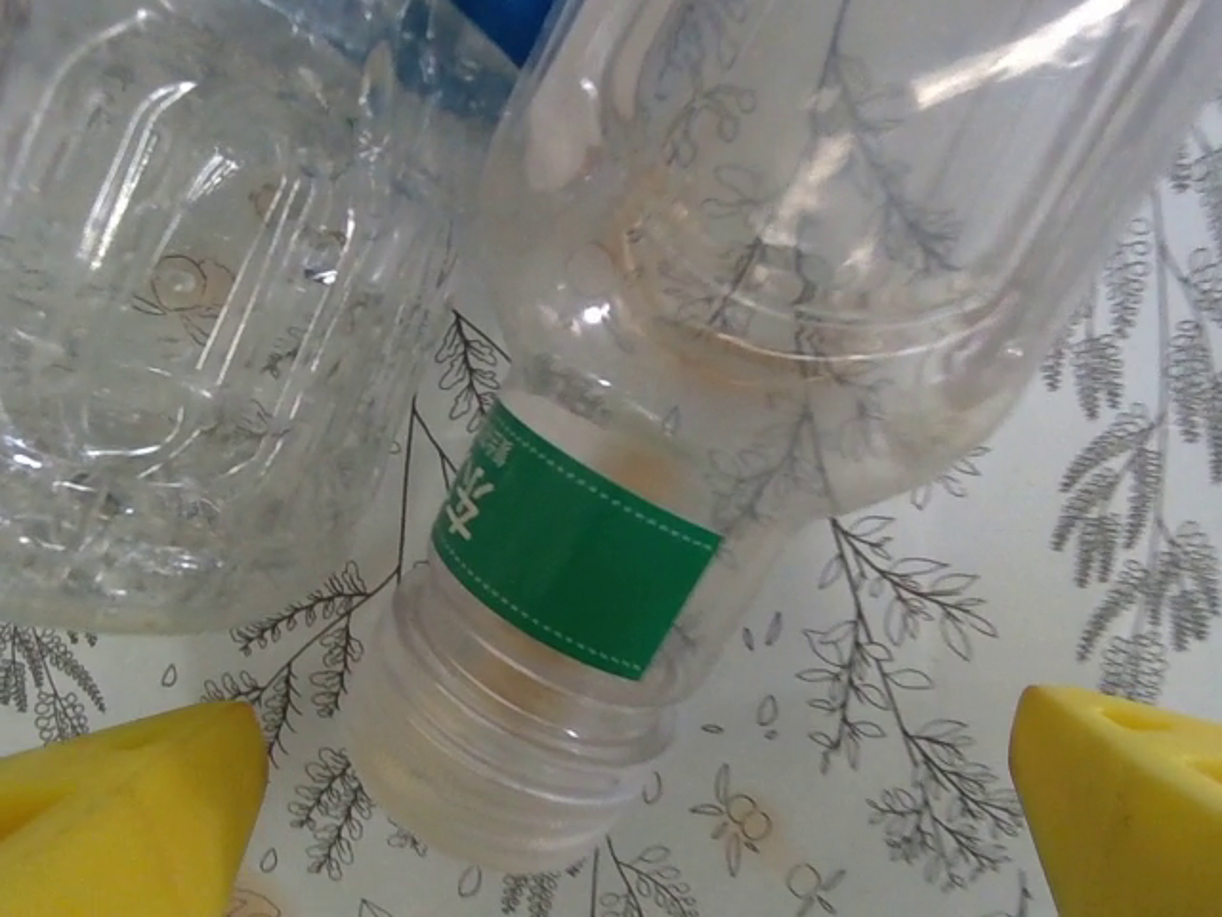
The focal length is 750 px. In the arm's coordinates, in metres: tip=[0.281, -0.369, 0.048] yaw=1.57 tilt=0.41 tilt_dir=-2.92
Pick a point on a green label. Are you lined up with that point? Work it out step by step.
Green label: at (577, 543)
Going straight down, the gripper lands at: (631, 732)
Offset right in the image ≈ -0.003 m
Offset up in the image ≈ 0.026 m
Image right, in the arm's axes = (cos(yaw), sin(yaw)) = (cos(1.57), sin(1.57)) = (0.001, 1.000)
Image up, in the arm's axes = (-sin(yaw), cos(yaw)) = (-1.000, 0.001)
Move = offset right × image right + offset up × image up = -0.003 × (0.001, 1.000) + 0.026 × (-1.000, 0.001) = (-0.026, -0.003) m
New position = tip + move = (0.281, -0.369) + (-0.026, -0.003) = (0.255, -0.372) m
Distance to move = √((-0.026)² + (-0.003)²) = 0.026 m
Lined up (within 0.02 m)? 0.026 ≥ 0.02, so no
